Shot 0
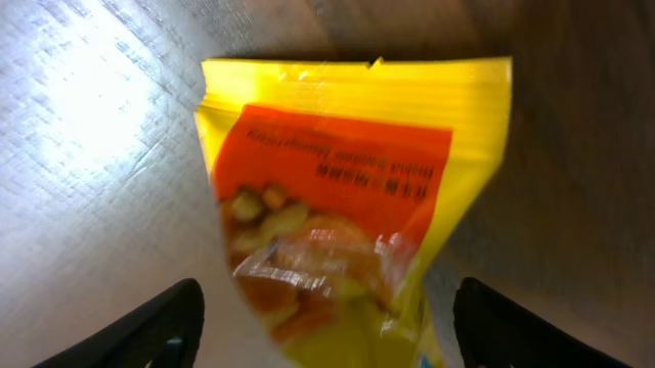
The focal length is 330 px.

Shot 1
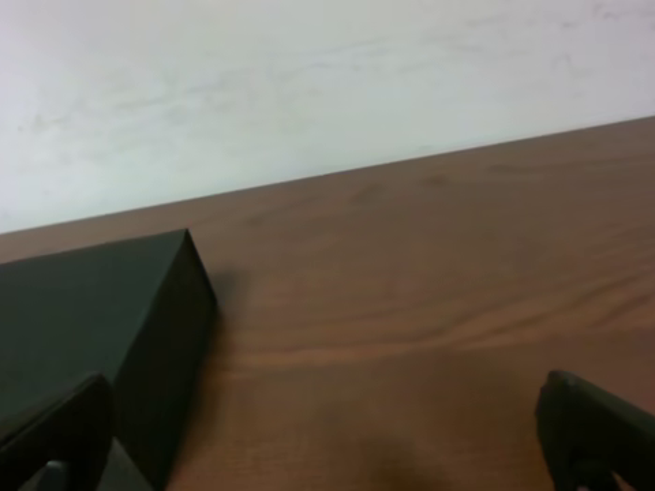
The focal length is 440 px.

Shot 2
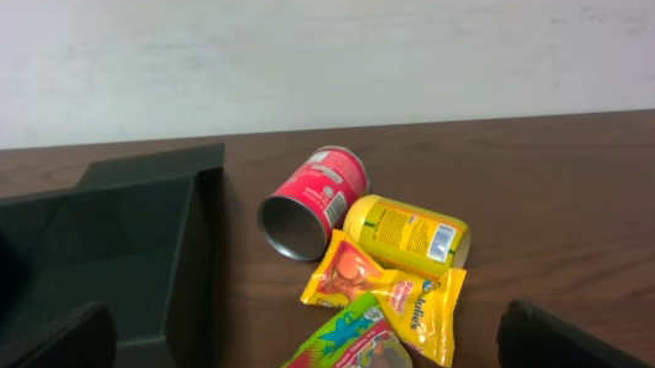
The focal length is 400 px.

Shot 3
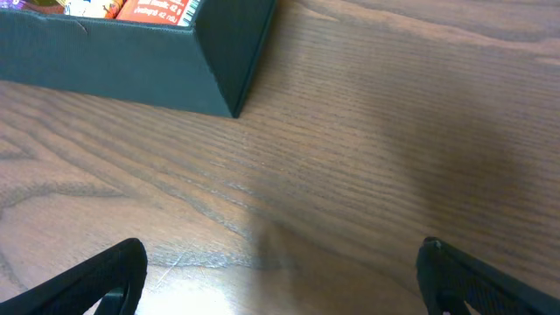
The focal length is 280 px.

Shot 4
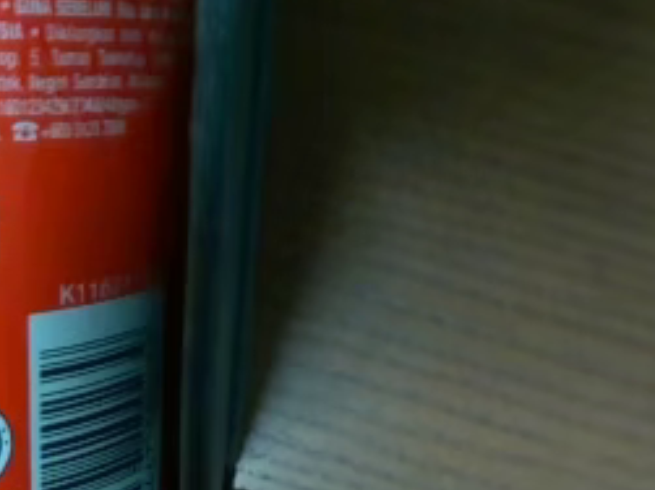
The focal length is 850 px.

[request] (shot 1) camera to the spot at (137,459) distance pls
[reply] 242 millimetres.
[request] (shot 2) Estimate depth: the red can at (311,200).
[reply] 339 millimetres.
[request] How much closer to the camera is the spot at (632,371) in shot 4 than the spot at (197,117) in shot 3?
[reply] 40 millimetres.
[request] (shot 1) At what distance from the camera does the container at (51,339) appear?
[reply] 275 millimetres.
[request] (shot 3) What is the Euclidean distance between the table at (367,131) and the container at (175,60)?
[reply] 121 millimetres.
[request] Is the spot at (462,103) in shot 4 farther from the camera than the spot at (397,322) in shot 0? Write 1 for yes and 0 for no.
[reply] 1
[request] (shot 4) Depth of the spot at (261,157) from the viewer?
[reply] 144 millimetres.
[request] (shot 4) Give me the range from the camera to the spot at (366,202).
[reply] 148 millimetres.
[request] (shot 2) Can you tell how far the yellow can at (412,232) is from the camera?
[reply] 307 millimetres.
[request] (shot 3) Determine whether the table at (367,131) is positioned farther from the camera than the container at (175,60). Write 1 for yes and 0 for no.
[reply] 1
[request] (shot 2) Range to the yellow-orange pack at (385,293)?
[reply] 282 millimetres.
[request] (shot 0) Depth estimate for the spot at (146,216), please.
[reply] 101 millimetres.
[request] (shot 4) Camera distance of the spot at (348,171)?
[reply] 147 millimetres.
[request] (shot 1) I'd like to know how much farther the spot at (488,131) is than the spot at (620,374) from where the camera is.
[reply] 311 millimetres.
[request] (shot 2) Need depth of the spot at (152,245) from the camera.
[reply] 378 millimetres.
